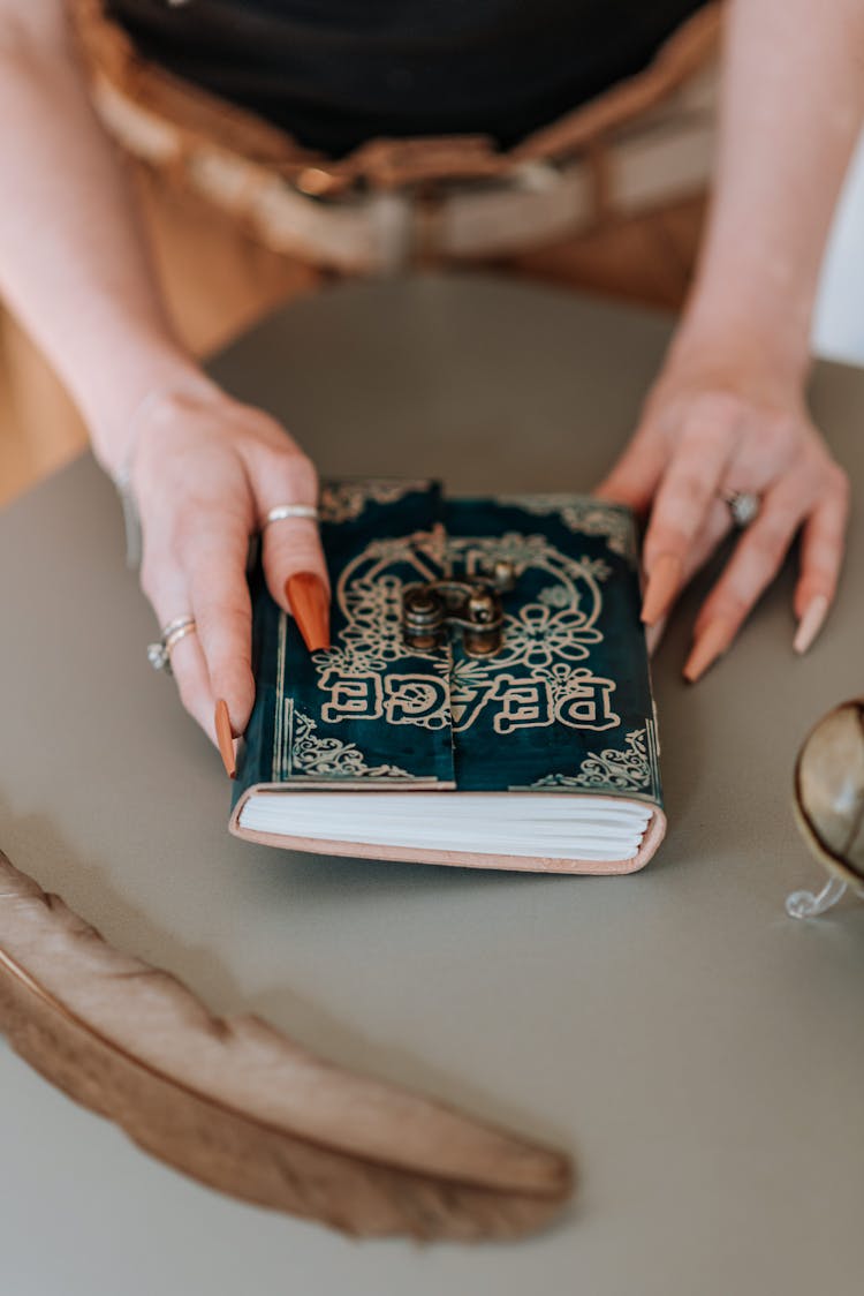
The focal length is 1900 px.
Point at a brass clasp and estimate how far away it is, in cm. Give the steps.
Location: (457, 610)
Edges: (402, 624), (514, 584)
Span in the image = sqrt((514 - 402)^2 + (624 - 584)^2) = 119 px
Physical span ≈ 3.8 cm
Distance from the camera = focal length * physical span / span in the image = 1900 * 3.8 / 119 = 60.7 cm
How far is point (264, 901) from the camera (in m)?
0.578
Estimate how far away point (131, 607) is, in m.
0.686
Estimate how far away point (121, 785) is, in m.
0.613
